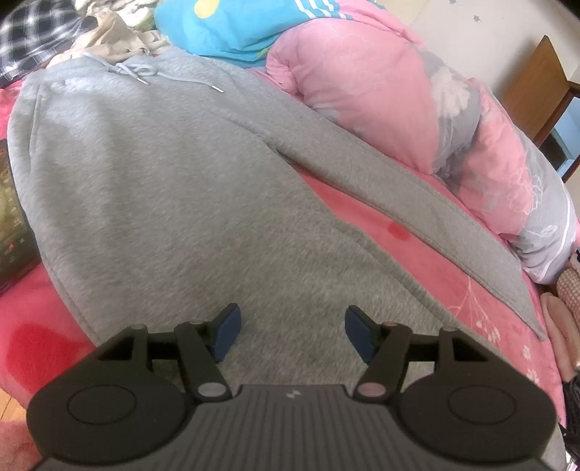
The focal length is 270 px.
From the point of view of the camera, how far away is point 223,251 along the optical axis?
174 mm

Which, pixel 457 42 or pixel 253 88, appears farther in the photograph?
pixel 457 42

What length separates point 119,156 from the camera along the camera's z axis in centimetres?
17.6

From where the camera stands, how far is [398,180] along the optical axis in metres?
0.414

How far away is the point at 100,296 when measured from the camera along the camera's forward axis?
0.380ft

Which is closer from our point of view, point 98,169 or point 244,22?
point 98,169

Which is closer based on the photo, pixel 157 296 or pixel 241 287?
pixel 157 296

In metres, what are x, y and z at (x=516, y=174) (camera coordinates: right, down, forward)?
(0.489, -0.157, 0.425)

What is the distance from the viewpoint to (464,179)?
20.39 inches

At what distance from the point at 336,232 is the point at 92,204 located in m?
0.197

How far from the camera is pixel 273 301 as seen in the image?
168 millimetres

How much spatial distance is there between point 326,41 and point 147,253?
0.451 metres

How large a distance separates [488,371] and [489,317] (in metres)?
0.329

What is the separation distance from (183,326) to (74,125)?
8.74 inches

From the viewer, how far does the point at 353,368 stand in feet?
0.527

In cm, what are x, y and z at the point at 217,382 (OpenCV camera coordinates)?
(-2.0, 3.6, 6.3)

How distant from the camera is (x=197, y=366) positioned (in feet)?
0.227

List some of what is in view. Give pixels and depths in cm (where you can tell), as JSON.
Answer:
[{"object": "pink bed cover", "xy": [380, 224], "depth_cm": 30.0}, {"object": "dark box", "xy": [11, 216]}]
